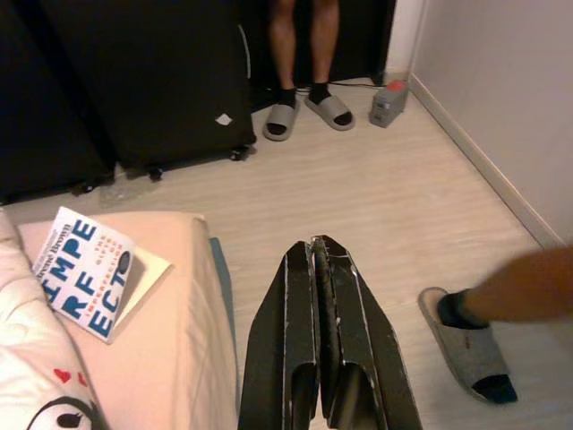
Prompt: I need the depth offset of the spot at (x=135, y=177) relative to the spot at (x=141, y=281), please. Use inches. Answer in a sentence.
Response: Taking the spot at (x=141, y=281) as the reference, the spot at (x=135, y=177) is farther away by 29.8 in.

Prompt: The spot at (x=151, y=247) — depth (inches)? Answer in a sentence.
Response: The range from the camera to the spot at (x=151, y=247) is 24.6 in.

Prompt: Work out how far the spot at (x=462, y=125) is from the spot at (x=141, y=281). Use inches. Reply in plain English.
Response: Straight-line distance, the spot at (x=462, y=125) to the spot at (x=141, y=281): 46.3 in.

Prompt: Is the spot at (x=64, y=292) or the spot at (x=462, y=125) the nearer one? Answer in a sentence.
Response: Comparing the spot at (x=64, y=292) and the spot at (x=462, y=125), the smaller distance from the camera belongs to the spot at (x=64, y=292).

